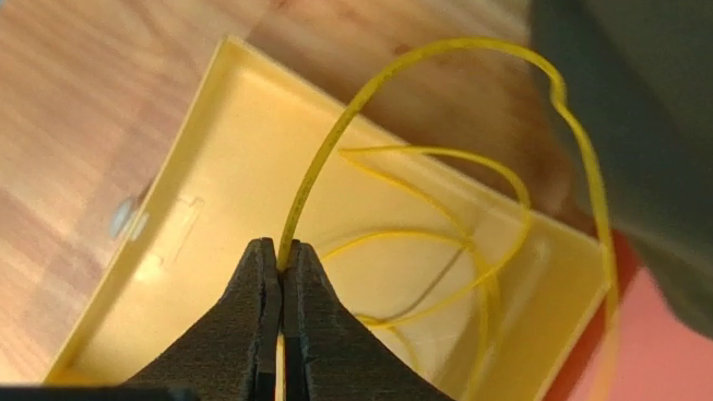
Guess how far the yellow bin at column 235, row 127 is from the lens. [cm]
Somewhere near 34.9 cm.
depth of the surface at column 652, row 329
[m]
Its depth is about 0.388 m.
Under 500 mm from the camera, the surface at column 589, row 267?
Yes
